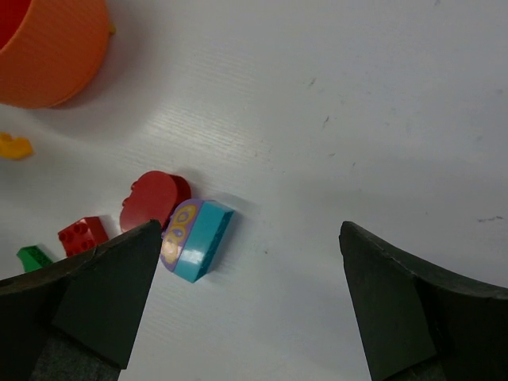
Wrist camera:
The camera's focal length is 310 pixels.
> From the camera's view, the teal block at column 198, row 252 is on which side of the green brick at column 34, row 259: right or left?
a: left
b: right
b
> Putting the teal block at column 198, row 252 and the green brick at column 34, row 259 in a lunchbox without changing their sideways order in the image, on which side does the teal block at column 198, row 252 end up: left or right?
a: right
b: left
a
